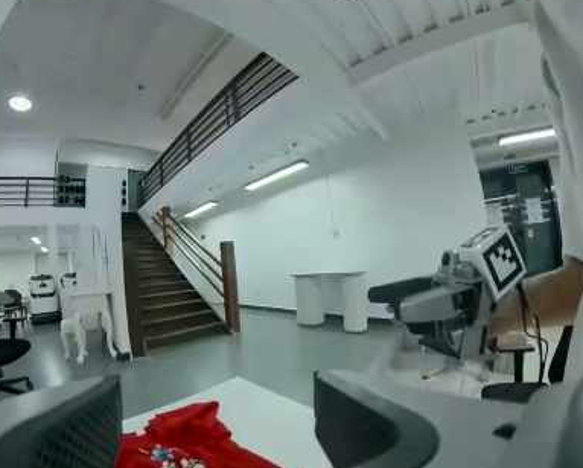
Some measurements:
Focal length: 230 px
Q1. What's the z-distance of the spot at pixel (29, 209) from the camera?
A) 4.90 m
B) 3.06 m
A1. B

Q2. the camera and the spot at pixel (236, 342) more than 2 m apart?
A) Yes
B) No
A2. A

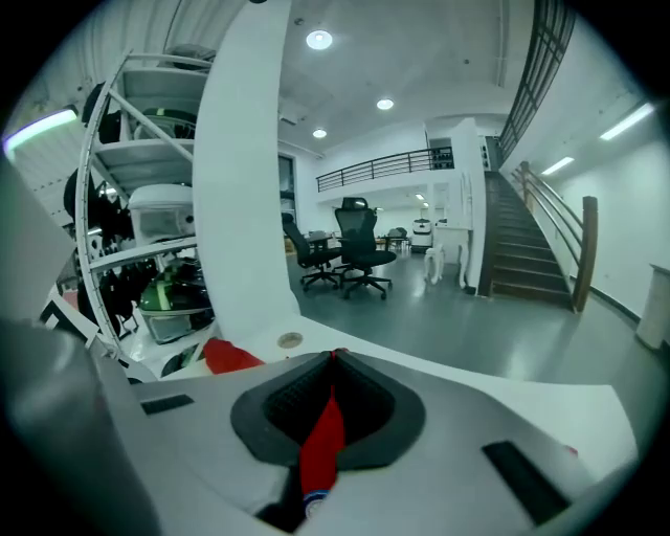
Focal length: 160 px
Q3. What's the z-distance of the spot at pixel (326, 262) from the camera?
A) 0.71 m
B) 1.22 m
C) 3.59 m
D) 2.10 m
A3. D

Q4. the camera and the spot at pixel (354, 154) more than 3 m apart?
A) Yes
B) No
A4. A

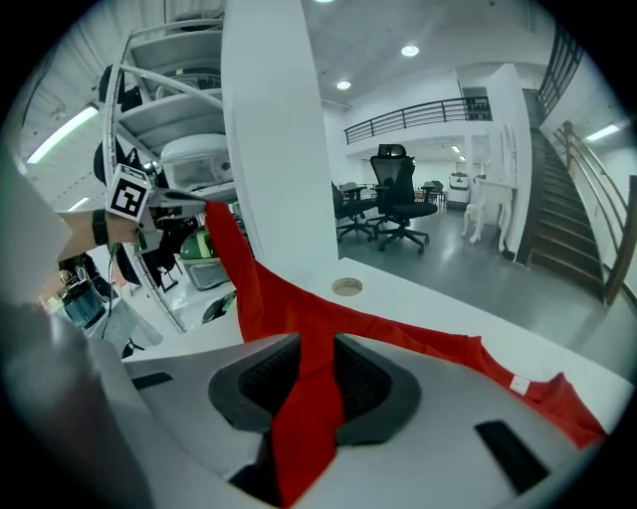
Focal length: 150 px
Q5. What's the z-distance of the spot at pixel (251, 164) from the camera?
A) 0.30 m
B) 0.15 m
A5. A

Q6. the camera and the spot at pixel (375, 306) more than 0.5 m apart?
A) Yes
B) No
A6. B

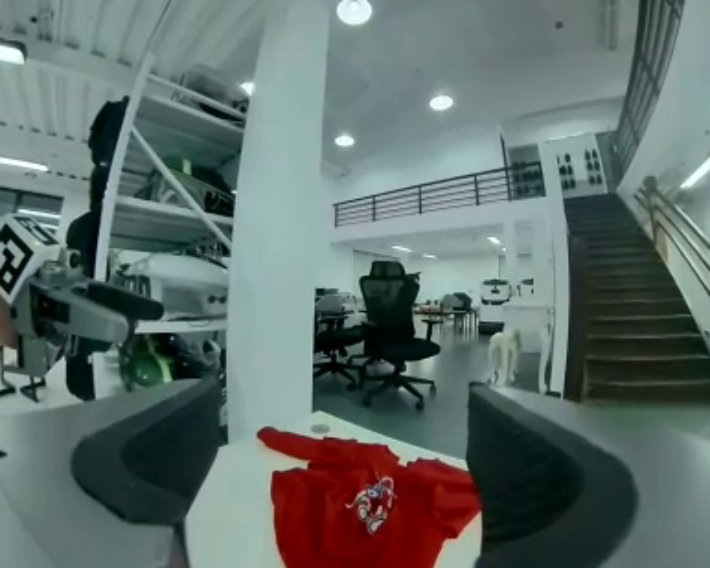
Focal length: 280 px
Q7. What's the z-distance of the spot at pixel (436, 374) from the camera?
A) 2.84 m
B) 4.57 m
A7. A

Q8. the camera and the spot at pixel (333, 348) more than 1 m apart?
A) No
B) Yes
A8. B

